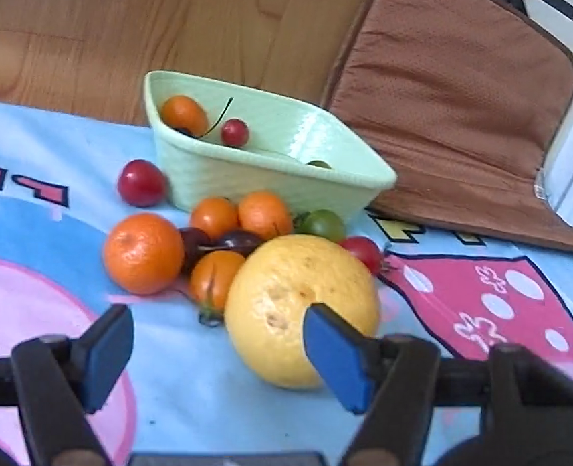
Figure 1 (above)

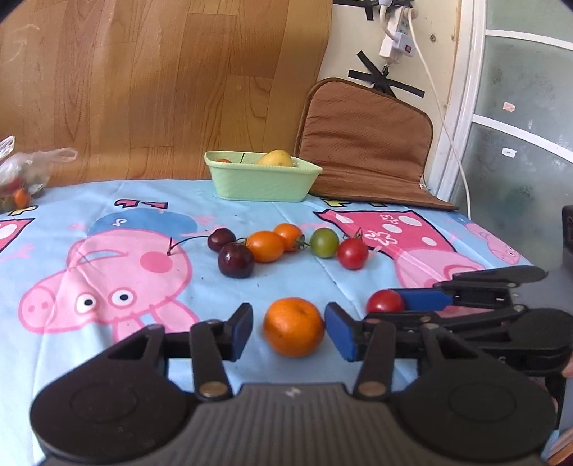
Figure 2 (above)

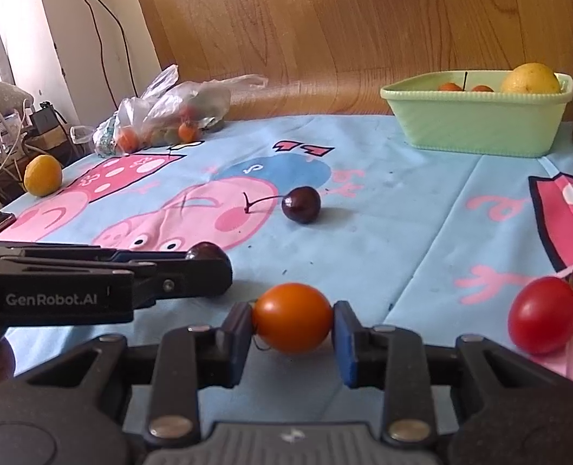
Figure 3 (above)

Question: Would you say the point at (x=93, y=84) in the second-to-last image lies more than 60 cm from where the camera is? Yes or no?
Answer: No.

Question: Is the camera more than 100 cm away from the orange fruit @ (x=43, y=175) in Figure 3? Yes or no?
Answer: No.

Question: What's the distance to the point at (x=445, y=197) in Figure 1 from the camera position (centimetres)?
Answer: 48.0 cm.

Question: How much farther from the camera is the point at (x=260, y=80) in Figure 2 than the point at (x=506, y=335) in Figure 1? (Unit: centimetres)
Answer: 12.5 cm.

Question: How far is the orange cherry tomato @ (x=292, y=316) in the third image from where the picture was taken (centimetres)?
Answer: 13.1 cm.

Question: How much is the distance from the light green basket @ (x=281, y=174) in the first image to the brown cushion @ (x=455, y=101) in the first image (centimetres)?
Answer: 33.1 cm.

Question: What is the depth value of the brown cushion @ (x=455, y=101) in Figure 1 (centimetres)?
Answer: 53.6 cm.

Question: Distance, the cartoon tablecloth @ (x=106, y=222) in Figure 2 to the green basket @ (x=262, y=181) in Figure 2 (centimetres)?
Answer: 21.1 cm.

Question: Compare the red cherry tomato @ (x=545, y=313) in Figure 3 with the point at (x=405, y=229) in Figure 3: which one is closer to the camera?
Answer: The red cherry tomato @ (x=545, y=313) in Figure 3.

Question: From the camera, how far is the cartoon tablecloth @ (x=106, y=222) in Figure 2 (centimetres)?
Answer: 26.0 cm.

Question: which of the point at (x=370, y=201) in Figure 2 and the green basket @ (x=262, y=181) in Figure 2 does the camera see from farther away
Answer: The point at (x=370, y=201) in Figure 2.

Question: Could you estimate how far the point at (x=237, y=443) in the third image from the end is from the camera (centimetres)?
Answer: 18.5 cm.

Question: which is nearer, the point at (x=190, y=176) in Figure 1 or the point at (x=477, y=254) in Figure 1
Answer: The point at (x=190, y=176) in Figure 1.

